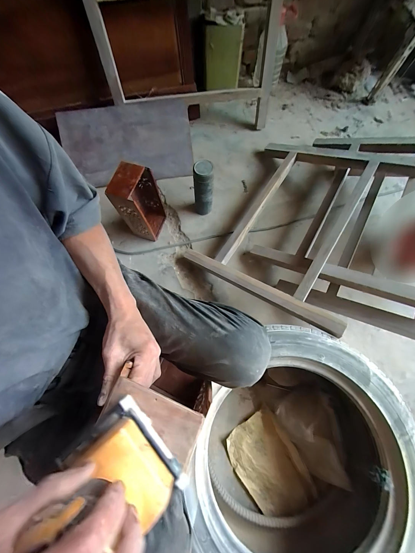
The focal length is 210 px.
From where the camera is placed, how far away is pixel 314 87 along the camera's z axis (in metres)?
1.251

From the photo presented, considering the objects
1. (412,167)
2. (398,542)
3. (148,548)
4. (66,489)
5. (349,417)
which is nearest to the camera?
(66,489)

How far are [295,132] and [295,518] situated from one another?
148.6 centimetres

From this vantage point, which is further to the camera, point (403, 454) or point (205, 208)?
point (205, 208)

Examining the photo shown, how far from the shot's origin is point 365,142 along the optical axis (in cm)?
90.6

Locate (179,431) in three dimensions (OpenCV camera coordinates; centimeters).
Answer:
(-3.4, 18.8, 25.9)

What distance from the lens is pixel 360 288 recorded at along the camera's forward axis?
25.37 inches

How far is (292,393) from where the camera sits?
67.7 cm

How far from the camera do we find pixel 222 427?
66.5 cm

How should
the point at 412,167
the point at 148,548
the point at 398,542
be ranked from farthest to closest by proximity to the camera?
the point at 412,167
the point at 398,542
the point at 148,548

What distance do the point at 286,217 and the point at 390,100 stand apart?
3.316 ft

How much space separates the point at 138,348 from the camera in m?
0.291

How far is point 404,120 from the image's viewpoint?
111.6 centimetres

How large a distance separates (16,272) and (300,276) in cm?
74.5

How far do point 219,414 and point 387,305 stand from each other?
0.595m

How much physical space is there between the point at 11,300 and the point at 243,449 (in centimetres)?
72.7

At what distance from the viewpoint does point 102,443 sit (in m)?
0.202

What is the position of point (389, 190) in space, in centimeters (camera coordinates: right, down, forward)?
(79.6, -38.0, 95.7)

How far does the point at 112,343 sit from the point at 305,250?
654mm

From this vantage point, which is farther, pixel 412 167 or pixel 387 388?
pixel 412 167

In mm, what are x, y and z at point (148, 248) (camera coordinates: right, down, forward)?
(-236, -111, 842)

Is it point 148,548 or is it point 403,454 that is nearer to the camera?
point 148,548

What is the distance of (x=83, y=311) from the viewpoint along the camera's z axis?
1.142 ft
